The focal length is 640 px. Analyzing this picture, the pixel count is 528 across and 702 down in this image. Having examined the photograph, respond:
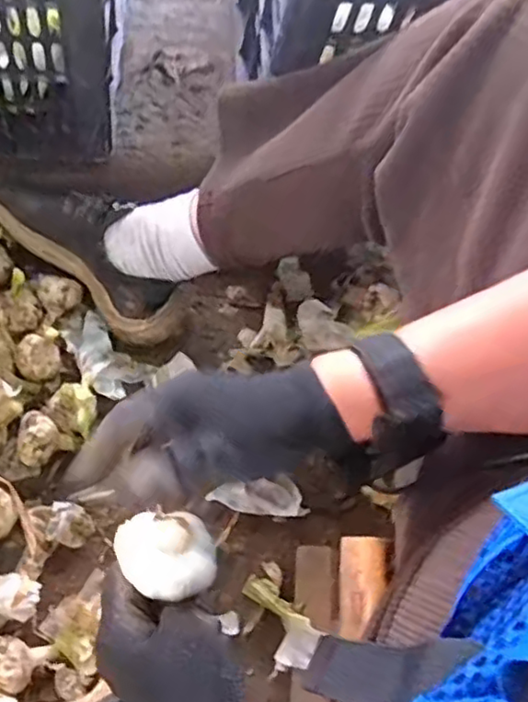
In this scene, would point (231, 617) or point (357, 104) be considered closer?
point (357, 104)

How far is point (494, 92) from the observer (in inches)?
17.59

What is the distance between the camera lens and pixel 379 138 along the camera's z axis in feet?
1.647

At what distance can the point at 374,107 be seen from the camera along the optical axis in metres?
0.515

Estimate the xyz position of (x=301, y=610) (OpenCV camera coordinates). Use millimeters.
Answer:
(29, 244, 587)

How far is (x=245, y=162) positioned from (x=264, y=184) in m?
0.029

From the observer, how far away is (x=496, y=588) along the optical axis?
301mm

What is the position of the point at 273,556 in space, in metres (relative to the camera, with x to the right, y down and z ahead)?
(0.004, 0.204, 0.620)

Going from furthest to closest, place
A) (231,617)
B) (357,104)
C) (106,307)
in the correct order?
(106,307) > (231,617) > (357,104)

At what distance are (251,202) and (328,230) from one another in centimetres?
7.0

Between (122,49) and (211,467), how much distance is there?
1.942ft

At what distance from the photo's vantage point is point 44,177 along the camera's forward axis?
0.697 metres

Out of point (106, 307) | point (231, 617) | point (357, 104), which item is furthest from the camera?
point (106, 307)

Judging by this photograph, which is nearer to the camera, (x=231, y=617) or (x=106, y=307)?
(x=231, y=617)

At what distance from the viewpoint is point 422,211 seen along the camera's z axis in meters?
0.477

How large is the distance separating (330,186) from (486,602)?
34.4 cm

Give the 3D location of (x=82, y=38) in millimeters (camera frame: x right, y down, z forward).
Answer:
(-163, -264, 566)

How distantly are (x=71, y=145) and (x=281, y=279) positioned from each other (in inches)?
10.71

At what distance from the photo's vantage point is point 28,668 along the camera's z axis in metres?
0.512

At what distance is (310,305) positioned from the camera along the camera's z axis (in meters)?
0.728

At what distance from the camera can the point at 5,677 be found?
0.497m

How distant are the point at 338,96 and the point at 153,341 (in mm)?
277
